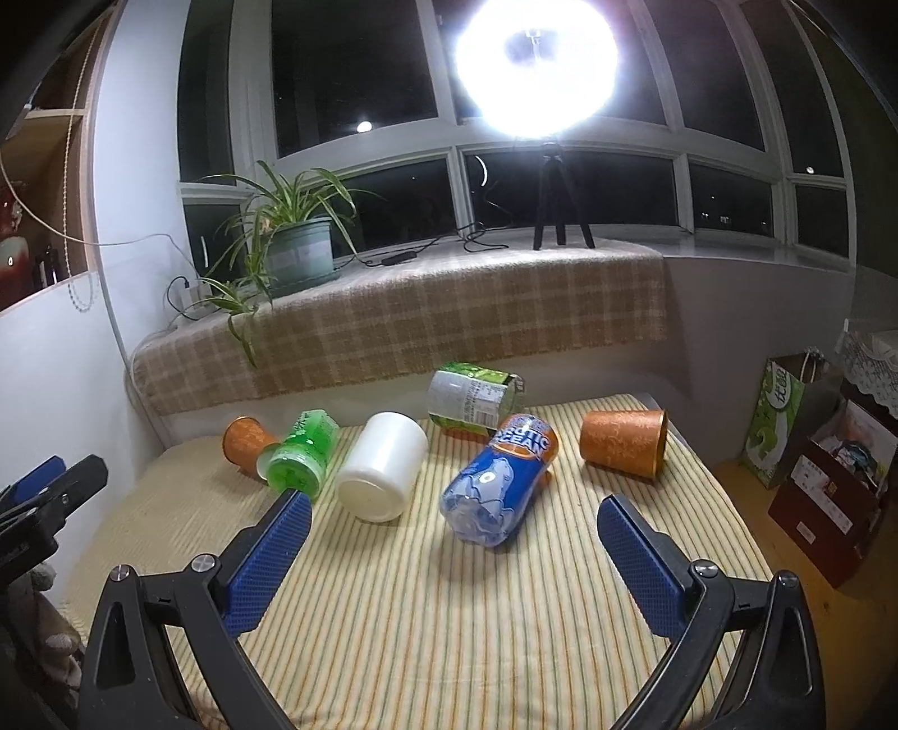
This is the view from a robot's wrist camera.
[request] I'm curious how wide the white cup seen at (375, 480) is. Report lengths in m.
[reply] 0.068 m
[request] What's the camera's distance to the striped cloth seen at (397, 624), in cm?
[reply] 21.6 cm
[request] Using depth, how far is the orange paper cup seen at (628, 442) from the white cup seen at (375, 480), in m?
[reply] 0.233 m
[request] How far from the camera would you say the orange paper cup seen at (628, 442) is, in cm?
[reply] 29.0 cm
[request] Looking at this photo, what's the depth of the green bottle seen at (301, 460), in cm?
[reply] 33.0 cm
